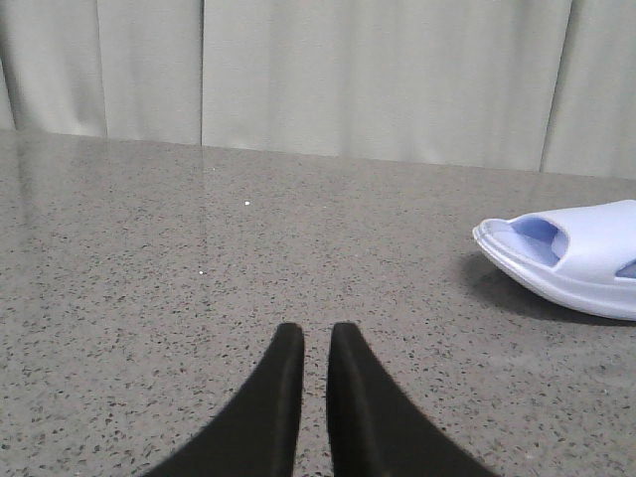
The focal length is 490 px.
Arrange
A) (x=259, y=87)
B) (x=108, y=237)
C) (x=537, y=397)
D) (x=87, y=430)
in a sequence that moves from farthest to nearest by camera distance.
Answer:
(x=259, y=87)
(x=108, y=237)
(x=537, y=397)
(x=87, y=430)

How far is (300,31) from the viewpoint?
56.8 cm

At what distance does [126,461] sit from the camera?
7.52 inches

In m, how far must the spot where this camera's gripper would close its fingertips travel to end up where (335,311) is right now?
0.18

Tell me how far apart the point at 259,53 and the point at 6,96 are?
309 millimetres

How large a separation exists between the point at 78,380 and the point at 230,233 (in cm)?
17.8

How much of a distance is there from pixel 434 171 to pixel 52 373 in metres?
0.47

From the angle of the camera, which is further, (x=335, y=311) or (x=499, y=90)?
(x=499, y=90)

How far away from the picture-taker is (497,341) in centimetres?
28.2

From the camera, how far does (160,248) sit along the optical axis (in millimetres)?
356

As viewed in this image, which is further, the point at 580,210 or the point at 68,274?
the point at 580,210

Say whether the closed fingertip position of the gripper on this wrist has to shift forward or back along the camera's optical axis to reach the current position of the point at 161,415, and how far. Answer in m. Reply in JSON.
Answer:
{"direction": "forward", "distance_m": 0.097}

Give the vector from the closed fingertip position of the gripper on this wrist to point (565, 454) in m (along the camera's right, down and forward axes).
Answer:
(0.106, 0.067, 0.095)

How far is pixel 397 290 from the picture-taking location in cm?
32.7

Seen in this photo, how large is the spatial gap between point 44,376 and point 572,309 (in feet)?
0.96

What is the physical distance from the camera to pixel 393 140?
0.62 m

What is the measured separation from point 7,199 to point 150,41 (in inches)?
9.86

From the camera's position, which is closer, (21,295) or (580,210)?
(21,295)

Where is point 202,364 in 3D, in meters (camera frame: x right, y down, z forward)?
(-0.058, 0.072, 0.245)

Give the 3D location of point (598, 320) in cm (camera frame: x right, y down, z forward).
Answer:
(17.5, 6.3, 30.9)

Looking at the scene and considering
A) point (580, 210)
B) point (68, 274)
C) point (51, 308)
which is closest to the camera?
point (51, 308)

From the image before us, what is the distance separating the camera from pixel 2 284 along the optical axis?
0.30 meters

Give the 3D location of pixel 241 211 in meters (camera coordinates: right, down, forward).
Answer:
(-0.068, -0.007, 0.434)

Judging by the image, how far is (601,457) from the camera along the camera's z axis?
0.691ft

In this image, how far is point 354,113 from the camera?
611mm

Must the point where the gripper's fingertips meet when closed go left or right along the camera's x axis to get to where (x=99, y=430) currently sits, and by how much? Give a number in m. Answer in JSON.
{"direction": "left", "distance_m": 0.089}

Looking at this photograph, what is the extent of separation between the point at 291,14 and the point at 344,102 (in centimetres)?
11.8
